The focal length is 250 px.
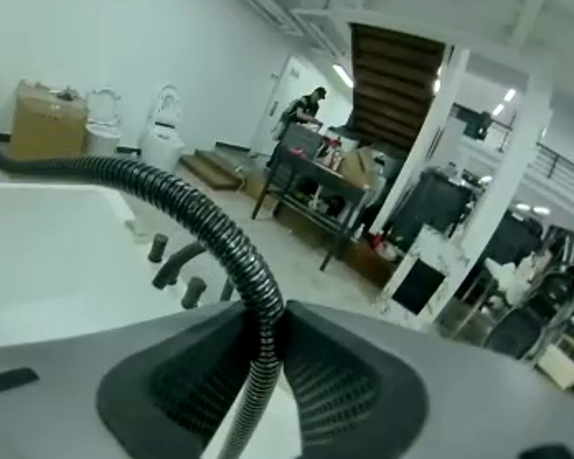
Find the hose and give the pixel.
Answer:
(253,378)

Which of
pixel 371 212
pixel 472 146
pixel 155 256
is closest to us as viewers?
pixel 155 256

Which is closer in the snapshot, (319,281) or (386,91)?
(319,281)

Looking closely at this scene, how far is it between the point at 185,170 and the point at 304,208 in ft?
5.50

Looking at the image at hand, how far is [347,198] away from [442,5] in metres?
2.19

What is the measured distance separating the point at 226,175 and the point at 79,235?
8.266 ft

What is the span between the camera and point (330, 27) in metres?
3.03

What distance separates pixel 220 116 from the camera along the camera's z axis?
3.46 meters

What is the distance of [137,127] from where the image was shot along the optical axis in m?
2.55

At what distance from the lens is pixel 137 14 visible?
172.1 centimetres

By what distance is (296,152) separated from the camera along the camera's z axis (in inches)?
93.83

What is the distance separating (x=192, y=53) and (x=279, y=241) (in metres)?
2.56

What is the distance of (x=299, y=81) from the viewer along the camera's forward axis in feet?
14.53

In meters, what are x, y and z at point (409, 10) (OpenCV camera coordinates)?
(1.415, -2.308, 1.948)

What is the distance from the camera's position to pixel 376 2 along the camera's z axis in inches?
81.57

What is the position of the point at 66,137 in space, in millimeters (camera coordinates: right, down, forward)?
(-1724, -651, 1440)

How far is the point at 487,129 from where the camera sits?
606.5 centimetres

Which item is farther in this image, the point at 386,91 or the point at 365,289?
the point at 386,91
